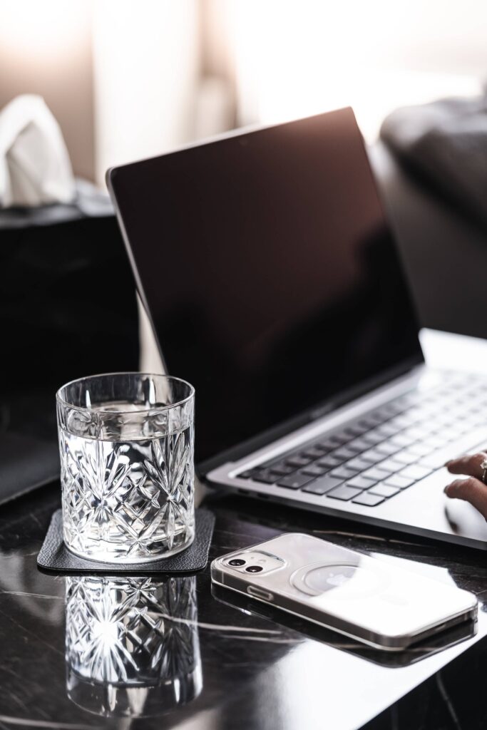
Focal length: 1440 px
Query: Figure out the length of the glass of water at 126,466. (Unit: cm) Just the number.
Result: 10.2
Query: Longest visible extent of the black leather coaster? (Unit: cm) Just the number.
Result: 9.3
Query: How much is the width of the glass of water at 126,466? (Unit: cm) Just the number.
Result: 7.1
Query: Between the laptop screen at 268,272 and the glass of water at 126,466, which is nearer the lens?
Result: glass of water
Query: Tell me the distance from the viewpoint to the smartphone. (Unit: cm) Just the number.
Result: 72.6
